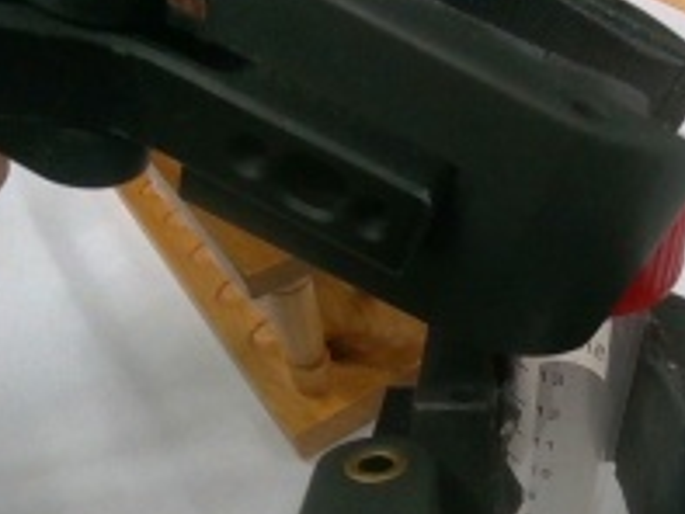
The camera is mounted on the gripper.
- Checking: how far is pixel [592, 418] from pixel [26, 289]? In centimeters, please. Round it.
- 31 centimeters
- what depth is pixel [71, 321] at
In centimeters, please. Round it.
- 34 centimeters
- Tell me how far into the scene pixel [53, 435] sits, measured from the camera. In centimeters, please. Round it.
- 29 centimeters
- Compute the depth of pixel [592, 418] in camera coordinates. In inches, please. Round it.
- 4 inches
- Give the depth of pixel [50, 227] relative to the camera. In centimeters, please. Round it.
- 39 centimeters
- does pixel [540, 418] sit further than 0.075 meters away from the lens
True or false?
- true
